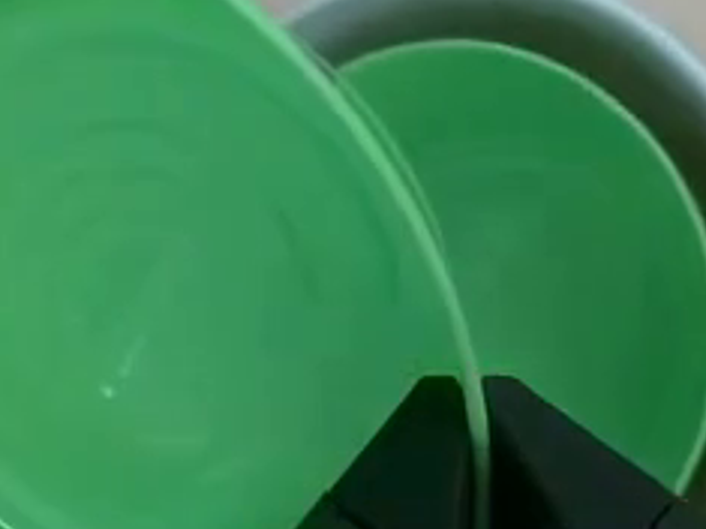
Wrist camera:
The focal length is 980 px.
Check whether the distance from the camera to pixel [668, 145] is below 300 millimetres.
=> Yep
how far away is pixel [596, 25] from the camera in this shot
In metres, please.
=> 0.185
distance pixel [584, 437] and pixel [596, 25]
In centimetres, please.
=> 11.7
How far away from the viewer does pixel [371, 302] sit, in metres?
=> 0.137
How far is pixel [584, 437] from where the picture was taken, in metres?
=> 0.088
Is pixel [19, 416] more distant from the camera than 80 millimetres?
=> Yep
